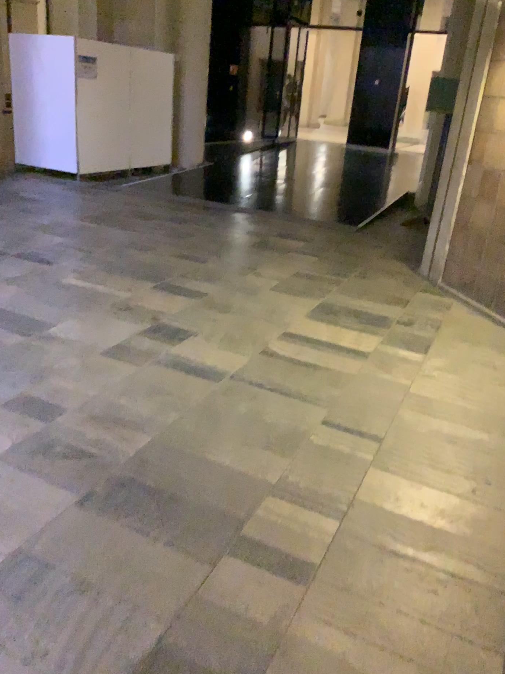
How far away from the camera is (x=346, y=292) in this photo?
4.77 metres

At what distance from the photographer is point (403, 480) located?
2463mm

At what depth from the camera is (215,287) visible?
4661 millimetres

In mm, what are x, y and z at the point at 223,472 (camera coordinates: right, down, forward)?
(-119, 559, 2404)

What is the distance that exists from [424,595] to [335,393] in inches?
53.8

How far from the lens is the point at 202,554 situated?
6.52 feet

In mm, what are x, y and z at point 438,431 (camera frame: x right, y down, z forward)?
(921, 467, 2872)

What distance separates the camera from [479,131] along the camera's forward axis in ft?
14.7

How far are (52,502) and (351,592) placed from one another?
1.12 meters

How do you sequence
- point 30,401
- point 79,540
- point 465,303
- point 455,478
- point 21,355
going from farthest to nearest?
point 465,303
point 21,355
point 30,401
point 455,478
point 79,540

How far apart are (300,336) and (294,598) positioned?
2.19 m

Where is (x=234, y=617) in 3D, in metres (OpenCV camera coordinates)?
(-0.05, 0.84, 1.76)

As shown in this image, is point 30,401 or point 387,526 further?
point 30,401

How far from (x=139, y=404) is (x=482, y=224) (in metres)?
3.18

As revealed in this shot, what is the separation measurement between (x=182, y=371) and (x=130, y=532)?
4.23 ft

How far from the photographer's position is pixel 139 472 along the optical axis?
236cm

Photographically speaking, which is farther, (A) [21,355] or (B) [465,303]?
(B) [465,303]

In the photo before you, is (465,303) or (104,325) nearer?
(104,325)

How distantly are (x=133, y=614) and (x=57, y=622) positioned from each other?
216 mm

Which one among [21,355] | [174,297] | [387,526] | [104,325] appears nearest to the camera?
[387,526]

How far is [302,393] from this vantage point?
10.2ft

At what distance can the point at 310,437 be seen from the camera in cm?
272

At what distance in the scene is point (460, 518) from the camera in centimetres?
227
